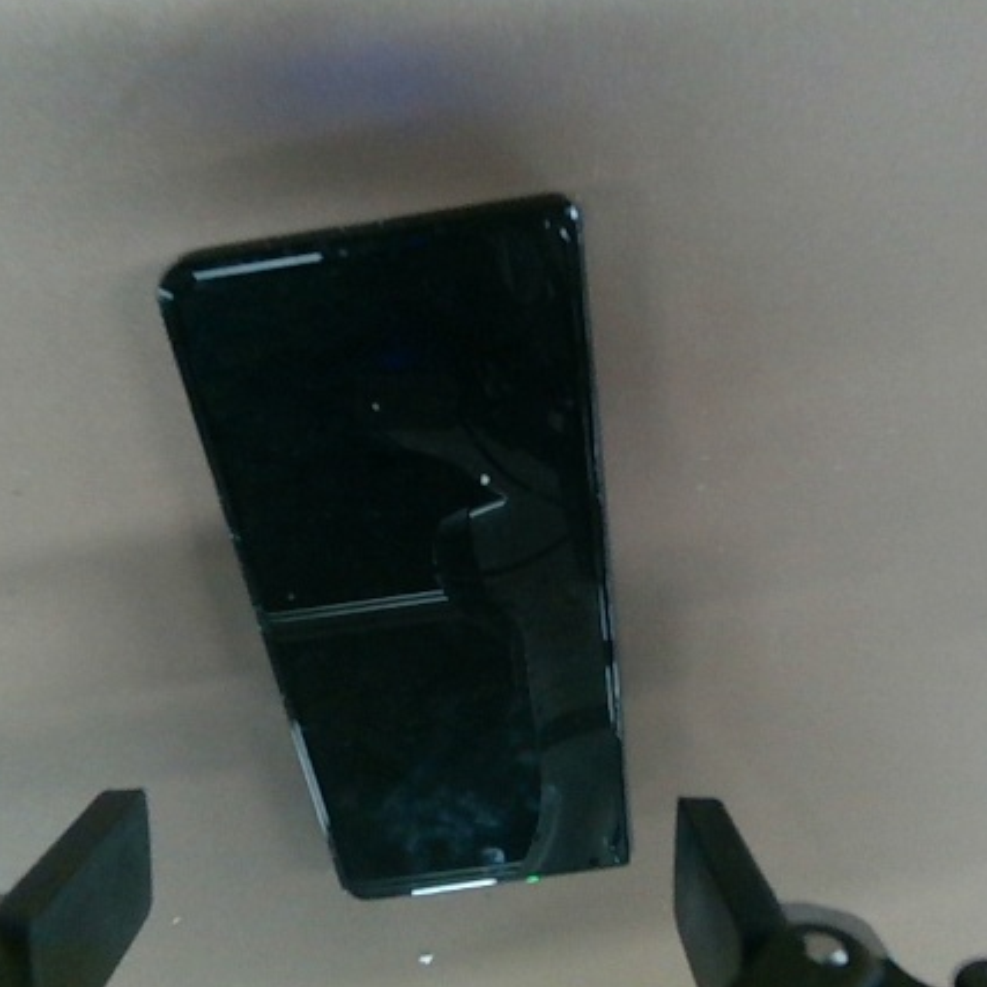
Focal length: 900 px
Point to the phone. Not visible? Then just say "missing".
(398,539)
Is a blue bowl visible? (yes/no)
no
